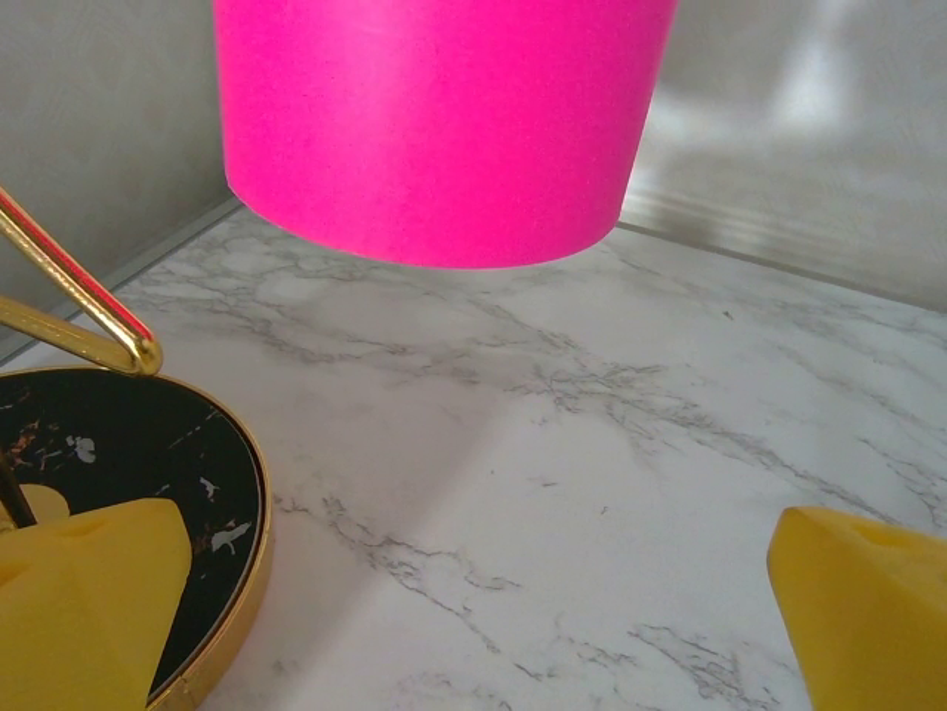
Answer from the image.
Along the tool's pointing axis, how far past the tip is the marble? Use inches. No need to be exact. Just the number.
5
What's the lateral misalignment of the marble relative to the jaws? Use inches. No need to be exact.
1 to the right
